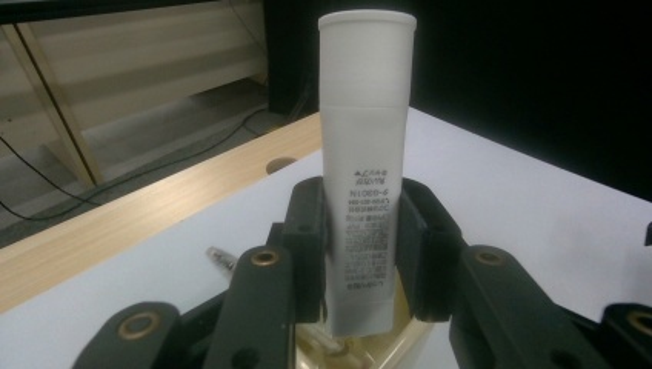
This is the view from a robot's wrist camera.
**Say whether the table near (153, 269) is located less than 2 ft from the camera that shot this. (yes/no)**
Yes

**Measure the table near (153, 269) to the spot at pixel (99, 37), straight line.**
4.1 ft

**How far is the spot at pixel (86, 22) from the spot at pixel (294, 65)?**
2.5 ft

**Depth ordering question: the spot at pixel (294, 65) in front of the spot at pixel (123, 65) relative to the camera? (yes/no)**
No

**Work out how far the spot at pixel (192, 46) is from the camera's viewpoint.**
4.7 ft

